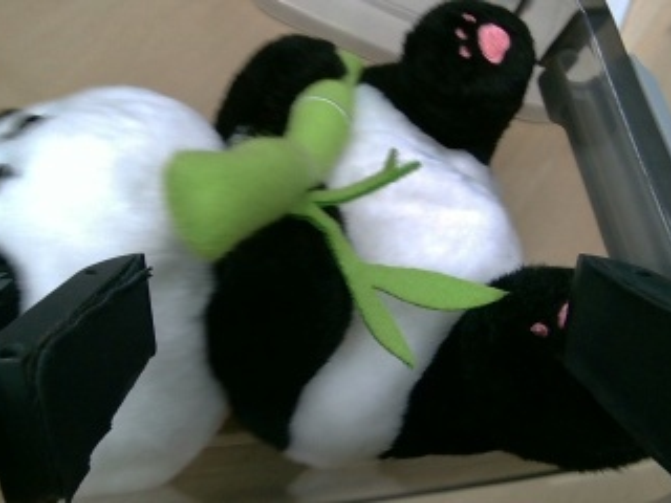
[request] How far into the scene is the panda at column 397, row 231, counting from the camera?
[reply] about 5.1 in
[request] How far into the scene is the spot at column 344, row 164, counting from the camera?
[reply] about 5.3 in
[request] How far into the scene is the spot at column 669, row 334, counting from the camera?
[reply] about 2.7 in
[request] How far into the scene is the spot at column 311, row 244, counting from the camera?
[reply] about 4.5 in
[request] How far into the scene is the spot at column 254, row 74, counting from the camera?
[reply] about 5.8 in
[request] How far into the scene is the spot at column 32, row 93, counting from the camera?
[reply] about 10.5 in
